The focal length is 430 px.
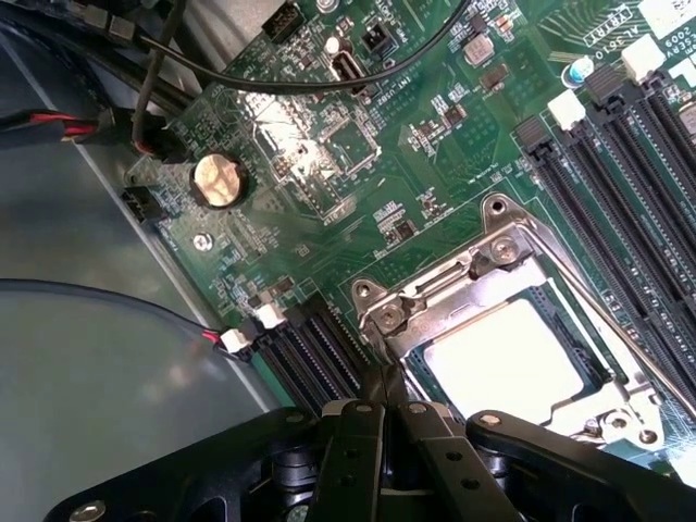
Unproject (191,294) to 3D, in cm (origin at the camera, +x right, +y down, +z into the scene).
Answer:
(-6.7, 1.2, 18.5)

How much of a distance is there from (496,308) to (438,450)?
0.223 feet

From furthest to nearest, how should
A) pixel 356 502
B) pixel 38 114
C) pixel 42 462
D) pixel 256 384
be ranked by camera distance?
1. pixel 256 384
2. pixel 38 114
3. pixel 42 462
4. pixel 356 502

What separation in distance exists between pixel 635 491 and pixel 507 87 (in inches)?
4.43

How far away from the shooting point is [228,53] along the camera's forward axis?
17.2cm

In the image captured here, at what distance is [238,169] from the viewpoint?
0.532 ft

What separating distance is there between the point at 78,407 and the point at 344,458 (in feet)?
0.28

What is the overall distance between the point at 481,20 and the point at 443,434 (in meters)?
0.12

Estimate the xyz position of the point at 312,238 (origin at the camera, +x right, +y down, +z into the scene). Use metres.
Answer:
(-0.013, -0.011, 0.166)

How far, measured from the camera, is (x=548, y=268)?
0.14 m

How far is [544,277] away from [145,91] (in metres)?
0.14

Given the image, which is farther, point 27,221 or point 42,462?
point 27,221

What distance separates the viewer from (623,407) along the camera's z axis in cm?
14.3

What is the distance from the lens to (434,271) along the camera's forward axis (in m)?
0.15

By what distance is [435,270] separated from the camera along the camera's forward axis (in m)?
0.15

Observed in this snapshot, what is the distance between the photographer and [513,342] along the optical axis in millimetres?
145

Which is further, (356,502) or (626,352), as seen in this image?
(626,352)

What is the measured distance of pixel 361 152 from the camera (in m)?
0.15

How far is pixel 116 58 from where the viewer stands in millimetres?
174

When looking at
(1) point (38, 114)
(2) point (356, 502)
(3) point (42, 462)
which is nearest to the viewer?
(2) point (356, 502)

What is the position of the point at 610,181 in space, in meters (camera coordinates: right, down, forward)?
(0.079, -0.026, 0.128)

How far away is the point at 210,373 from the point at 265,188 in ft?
0.25
